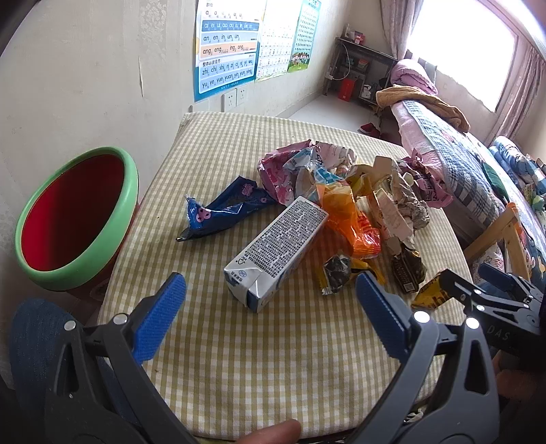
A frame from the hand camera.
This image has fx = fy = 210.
Depth estimate for the milk carton near [276, 251], please. Answer: 17.2 cm
Depth reading at pixel [321, 139]? Answer: 40.9 cm
What's the depth to pixel [125, 192]? Answer: 20.8 cm
Give me the range from the camera to pixel [287, 96]. Answer: 127.4 cm
70 cm — is pixel [368, 211] closer than that to the camera? Return a boolean. Answer: true
